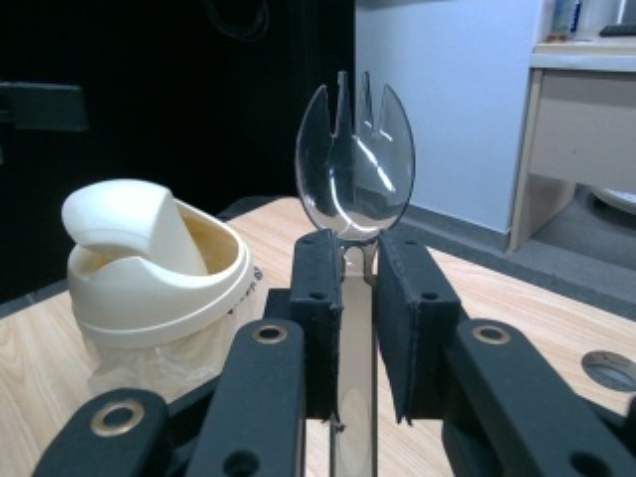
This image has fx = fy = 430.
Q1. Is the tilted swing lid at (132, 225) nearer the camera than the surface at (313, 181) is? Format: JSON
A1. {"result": false}

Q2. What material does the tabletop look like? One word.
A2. Wood

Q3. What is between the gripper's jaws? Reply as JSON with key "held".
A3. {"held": "clear plastic spork"}

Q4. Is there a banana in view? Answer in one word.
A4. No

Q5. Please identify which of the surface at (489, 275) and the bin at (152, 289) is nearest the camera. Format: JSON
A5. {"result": "bin at (152, 289)"}

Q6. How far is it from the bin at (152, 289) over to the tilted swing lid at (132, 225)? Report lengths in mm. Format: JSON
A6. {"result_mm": 43}

